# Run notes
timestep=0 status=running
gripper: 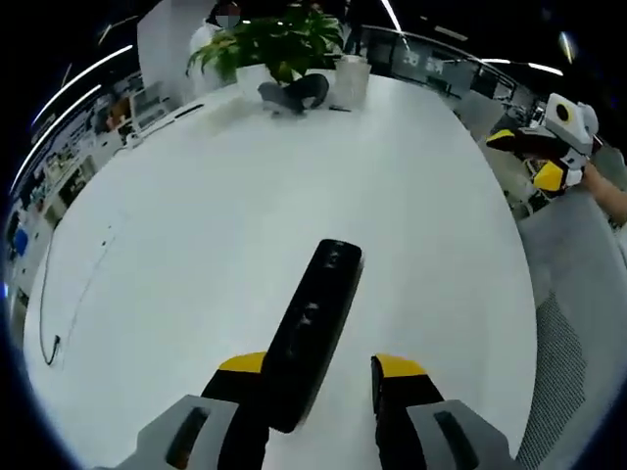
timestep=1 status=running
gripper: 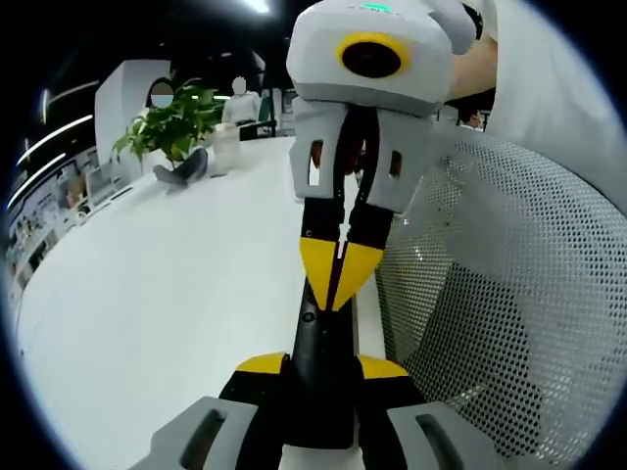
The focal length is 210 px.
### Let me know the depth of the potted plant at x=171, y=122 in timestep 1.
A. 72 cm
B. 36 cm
B

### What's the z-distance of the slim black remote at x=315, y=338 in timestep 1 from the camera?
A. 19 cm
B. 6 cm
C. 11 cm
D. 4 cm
C

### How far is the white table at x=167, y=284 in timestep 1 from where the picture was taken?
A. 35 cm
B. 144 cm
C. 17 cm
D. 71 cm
C

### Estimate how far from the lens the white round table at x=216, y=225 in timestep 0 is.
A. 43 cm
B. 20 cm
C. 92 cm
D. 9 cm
B

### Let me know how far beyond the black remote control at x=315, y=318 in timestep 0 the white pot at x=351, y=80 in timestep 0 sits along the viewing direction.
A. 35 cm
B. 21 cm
B

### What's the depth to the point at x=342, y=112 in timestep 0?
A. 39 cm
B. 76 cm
A

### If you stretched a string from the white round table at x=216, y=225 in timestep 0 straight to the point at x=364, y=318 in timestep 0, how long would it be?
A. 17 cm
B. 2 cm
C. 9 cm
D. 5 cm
A

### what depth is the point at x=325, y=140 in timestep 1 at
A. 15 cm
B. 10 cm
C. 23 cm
B

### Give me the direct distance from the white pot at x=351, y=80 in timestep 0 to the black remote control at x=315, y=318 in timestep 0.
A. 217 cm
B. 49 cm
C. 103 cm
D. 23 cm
B

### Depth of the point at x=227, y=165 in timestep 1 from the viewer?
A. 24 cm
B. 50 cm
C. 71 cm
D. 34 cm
B

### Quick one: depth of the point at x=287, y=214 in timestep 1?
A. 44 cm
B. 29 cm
B

